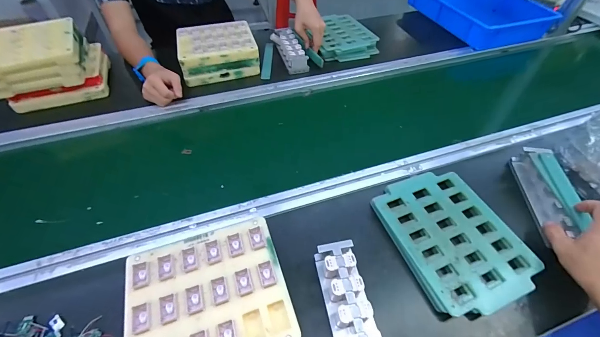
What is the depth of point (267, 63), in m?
0.804
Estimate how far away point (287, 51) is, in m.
0.784
